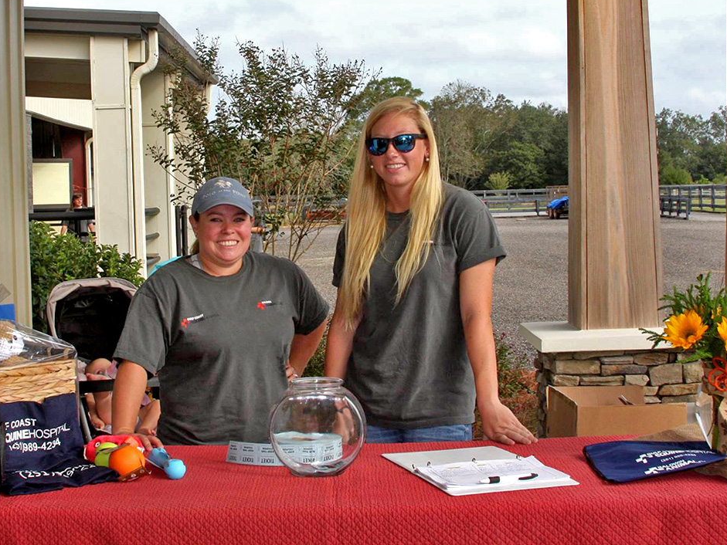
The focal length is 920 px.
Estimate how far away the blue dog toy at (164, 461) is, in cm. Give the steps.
Edges: (151, 449), (183, 476)
Real size ≈ 10.1 cm
Apparent size = √((183 − 151)² + (476 − 449)²) = 42 px
Depth = focal length × real size ÷ apparent size = 920 × 10.1 ÷ 42 = 221.2 cm
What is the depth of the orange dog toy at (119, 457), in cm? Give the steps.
Edges: (84, 457), (146, 457)
Real size ≈ 14.8 cm
Apparent size = 146 − 84 = 62 px
Depth = focal length × real size ÷ apparent size = 920 × 14.8 ÷ 62 = 219.6 cm
